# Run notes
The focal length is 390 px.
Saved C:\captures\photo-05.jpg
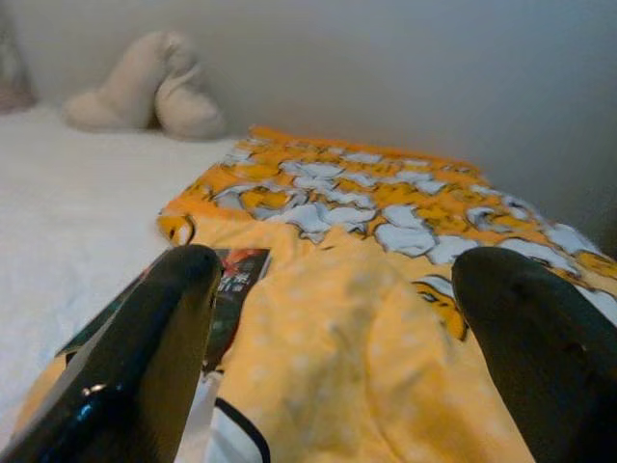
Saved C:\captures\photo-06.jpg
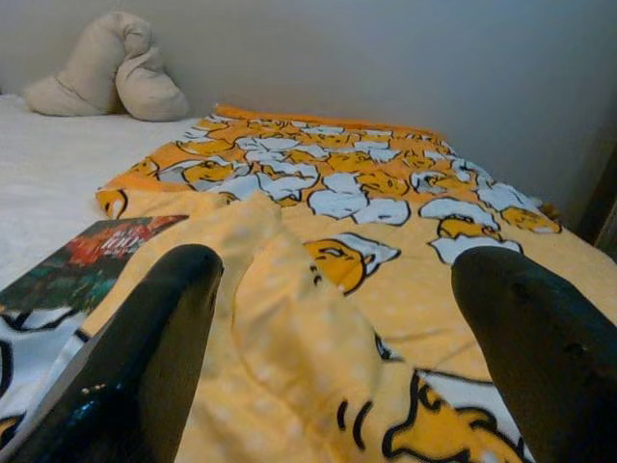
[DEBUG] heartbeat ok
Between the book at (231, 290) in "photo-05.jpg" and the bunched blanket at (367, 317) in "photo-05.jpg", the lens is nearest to the bunched blanket.
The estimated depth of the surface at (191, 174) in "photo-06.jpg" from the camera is 77.1 cm.
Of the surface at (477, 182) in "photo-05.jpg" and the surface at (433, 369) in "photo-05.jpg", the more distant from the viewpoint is the surface at (477, 182) in "photo-05.jpg".
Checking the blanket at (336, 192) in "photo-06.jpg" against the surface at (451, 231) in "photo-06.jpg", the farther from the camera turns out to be the blanket at (336, 192) in "photo-06.jpg".
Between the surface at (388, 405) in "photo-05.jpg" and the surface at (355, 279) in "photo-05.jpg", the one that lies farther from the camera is the surface at (355, 279) in "photo-05.jpg".
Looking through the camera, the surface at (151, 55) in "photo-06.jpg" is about 121.6 cm away.
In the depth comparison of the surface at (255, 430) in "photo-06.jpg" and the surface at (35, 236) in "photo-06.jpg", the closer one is the surface at (255, 430) in "photo-06.jpg".
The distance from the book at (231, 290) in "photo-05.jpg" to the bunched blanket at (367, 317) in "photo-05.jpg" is 15.6 cm.
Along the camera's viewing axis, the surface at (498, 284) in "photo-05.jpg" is 8.3 cm out.
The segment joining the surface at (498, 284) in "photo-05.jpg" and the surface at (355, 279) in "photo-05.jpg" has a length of 25.7 cm.
